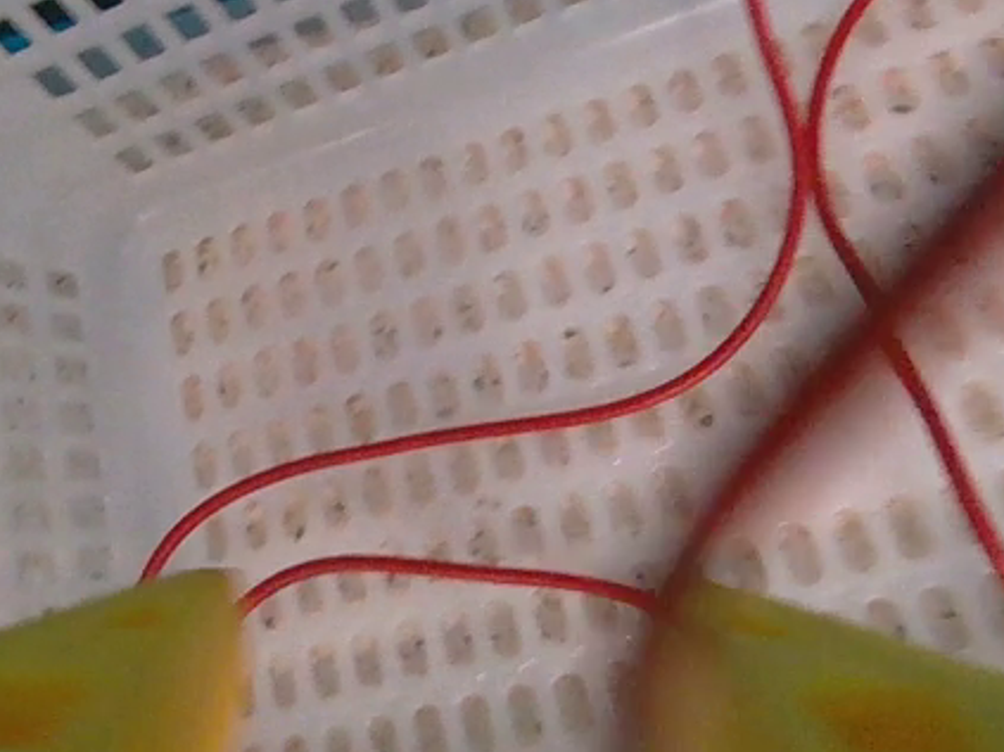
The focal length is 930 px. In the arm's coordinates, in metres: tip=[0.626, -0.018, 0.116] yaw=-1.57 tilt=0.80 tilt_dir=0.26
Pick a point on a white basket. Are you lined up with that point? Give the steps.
White basket: at (392, 141)
Spot straight below the gripper: (560, 597)
Gap right in the picture ≈ -0.032 m
Gap up in the picture ≈ 0.094 m
Picture right, in the arm's axes = (cos(yaw), sin(yaw)) = (cos(-1.57), sin(-1.57)) = (0.001, -1.000)
Picture up, in the arm's axes = (-sin(yaw), cos(yaw)) = (1.000, 0.001)
Move = gap right × picture right + gap up × picture up = -0.032 × (0.001, -1.000) + 0.094 × (1.000, 0.001) = (0.094, 0.032) m
Goal = tip + move = (0.626, -0.018) + (0.094, 0.032) = (0.720, 0.014) m
Length of the move = √(0.094² + 0.032²) = 0.099 m
Lined up (within 0.02 m)? 0.099 ≥ 0.02, so no
